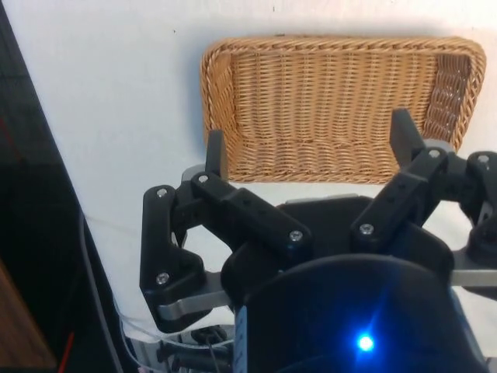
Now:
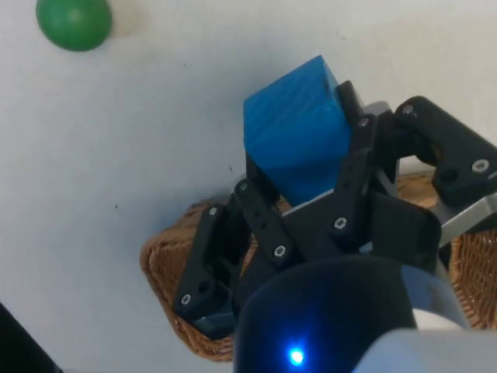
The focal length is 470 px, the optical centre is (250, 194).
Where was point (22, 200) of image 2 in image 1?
[99, 11]
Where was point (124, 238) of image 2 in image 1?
[173, 64]
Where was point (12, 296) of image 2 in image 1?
[60, 109]
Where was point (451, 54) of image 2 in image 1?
out of view
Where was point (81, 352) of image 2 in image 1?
[102, 178]
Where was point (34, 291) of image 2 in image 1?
[81, 107]
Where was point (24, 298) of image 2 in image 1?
[69, 113]
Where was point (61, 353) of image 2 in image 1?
[84, 178]
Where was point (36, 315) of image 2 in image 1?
[74, 132]
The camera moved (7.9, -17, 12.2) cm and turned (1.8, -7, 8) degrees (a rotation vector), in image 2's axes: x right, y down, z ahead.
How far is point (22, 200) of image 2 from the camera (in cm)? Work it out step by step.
Same point in image 1: (99, 11)
Lens distortion: small
Without the rotation = (99, 11) rotated by (-1.8, 7, -8) degrees = (140, 51)
Parallax in y = 51 − 200 = -149 px
Pixels from centre = 51 − 194 = -143 px
Depth = (focal length × move down − pixels from centre × move ahead) / parallax = (470 × (-17) − (-143) × 12.2) / (-149) = (-7990 − (-1744.6)) / (-149) = -6245.4 / (-149) = 41.9 cm
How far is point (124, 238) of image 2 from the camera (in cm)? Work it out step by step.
Same point in image 1: (173, 64)
Lens distortion: small
Without the rotation = (173, 64) rotated by (-1.8, 7, -8) degrees = (215, 89)
Parallax in y = 89 − 238 = -149 px
Pixels from centre = 89 − 194 = -105 px
Depth = (focal length × move down − pixels from centre × move ahead) / parallax = (470 × (-17) − (-105) × 12.2) / (-149) = (-7990 − (-1281)) / (-149) = -6709 / (-149) = 45.0 cm
